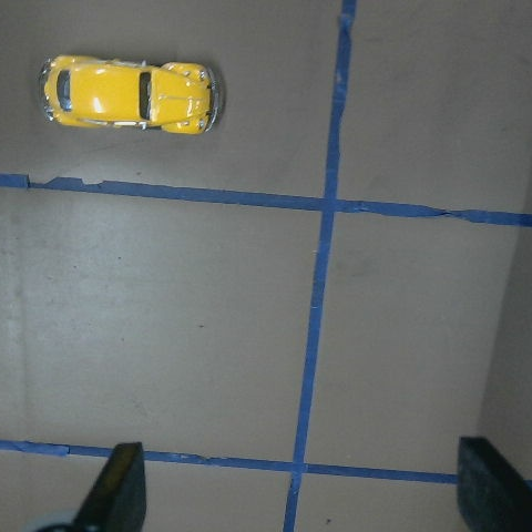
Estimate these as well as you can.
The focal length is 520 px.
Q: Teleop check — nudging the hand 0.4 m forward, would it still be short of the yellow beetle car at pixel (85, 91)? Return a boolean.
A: False
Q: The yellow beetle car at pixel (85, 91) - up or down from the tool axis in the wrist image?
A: Up.
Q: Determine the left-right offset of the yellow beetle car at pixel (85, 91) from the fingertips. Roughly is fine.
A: 0.13 m to the left.
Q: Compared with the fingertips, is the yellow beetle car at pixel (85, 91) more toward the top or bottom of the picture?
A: Top.
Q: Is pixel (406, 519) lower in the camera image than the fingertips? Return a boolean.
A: True.
